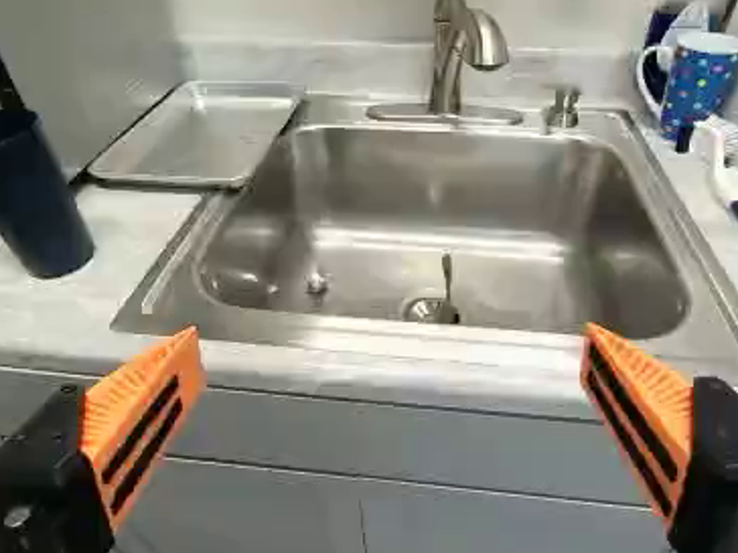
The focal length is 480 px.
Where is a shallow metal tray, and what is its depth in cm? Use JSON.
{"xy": [203, 138], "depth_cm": 72.0}
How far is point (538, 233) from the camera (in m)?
0.769
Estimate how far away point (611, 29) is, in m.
0.738
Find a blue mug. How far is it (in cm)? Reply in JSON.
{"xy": [704, 61], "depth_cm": 60.7}
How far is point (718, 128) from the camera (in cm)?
61.4
